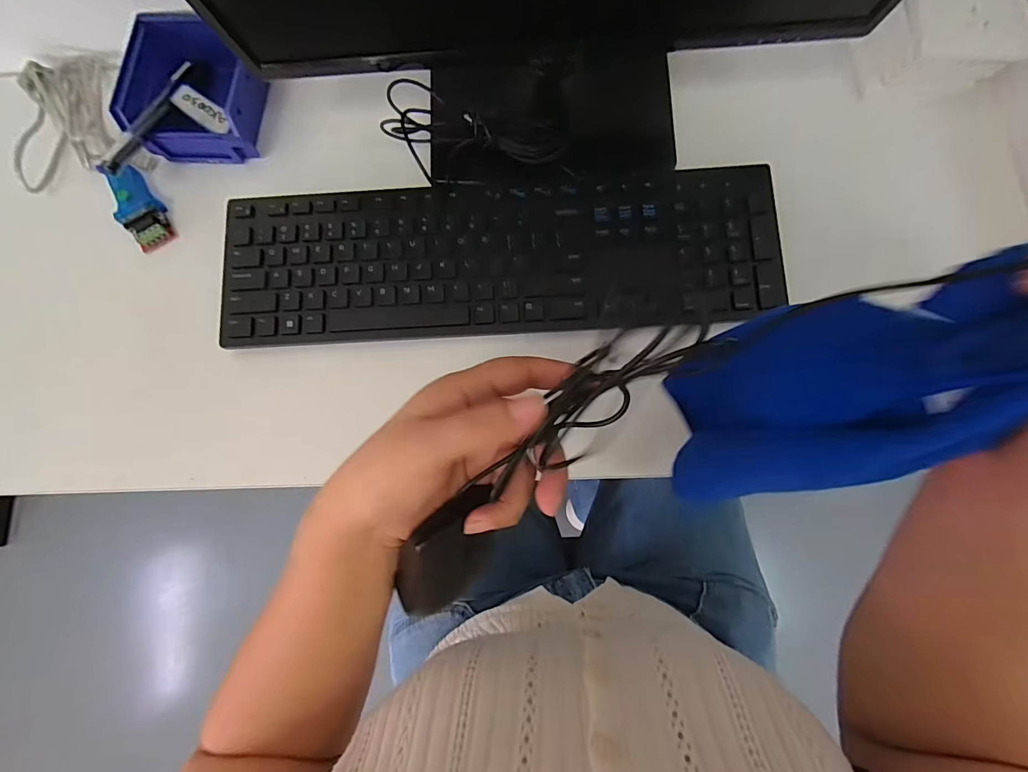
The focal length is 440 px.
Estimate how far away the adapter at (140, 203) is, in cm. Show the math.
Endpoints: (108, 173), (162, 246)
Physical span: about 7.8 cm
Span in pixels = sqrt((162 - 108)^2 + (246 - 173)^2) = 91 px
Distance = focal length * physical span / span in pixels = 440 * 7.8 / 91 = 37.7 cm
